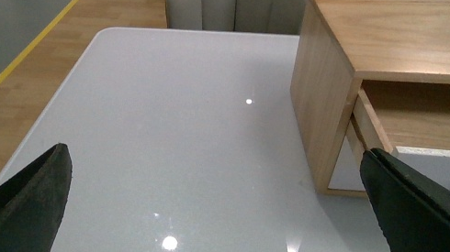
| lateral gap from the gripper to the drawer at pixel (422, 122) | Right 11 in |
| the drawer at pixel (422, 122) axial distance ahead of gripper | 11 in |
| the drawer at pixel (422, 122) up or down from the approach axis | Down |
